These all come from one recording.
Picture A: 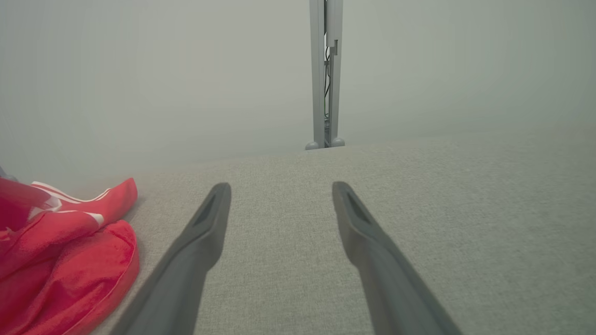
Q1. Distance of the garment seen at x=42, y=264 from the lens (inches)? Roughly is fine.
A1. around 8 inches

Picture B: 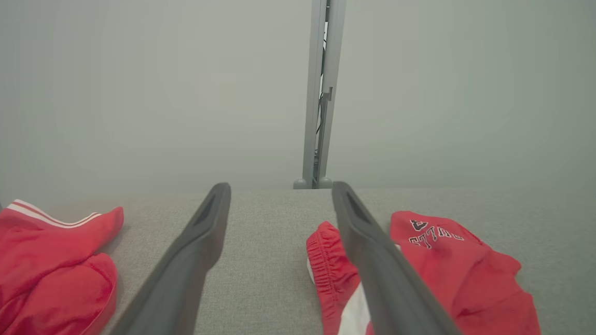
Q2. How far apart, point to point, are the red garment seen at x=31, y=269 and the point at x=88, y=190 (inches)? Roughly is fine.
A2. around 24 inches

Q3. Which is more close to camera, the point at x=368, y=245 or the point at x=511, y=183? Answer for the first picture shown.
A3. the point at x=368, y=245

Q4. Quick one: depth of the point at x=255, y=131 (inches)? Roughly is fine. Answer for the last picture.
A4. around 27 inches

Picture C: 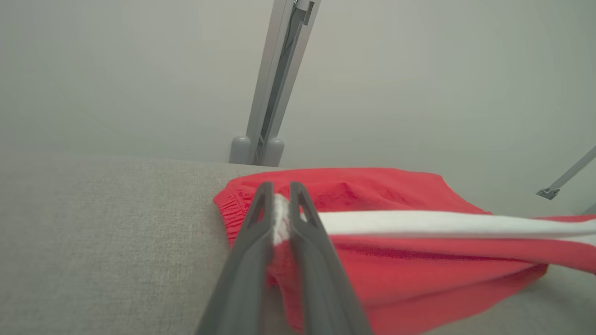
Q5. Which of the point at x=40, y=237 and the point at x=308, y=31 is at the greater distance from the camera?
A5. the point at x=308, y=31

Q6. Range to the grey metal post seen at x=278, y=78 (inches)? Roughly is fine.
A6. around 19 inches

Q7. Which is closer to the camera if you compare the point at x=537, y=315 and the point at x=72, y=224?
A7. the point at x=72, y=224

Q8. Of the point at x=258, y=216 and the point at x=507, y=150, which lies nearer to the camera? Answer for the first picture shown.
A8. the point at x=258, y=216

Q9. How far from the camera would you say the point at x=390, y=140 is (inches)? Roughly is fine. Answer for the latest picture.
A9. around 25 inches

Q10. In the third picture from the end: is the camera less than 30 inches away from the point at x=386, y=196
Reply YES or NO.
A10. YES

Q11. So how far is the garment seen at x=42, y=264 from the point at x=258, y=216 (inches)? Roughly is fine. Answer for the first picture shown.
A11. around 8 inches

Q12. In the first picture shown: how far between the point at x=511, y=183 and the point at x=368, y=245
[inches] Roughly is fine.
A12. around 14 inches

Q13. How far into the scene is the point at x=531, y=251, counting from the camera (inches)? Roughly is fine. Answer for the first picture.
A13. around 9 inches

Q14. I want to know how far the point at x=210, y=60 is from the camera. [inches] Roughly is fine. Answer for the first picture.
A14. around 24 inches

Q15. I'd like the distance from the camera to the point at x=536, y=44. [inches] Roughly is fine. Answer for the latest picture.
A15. around 21 inches

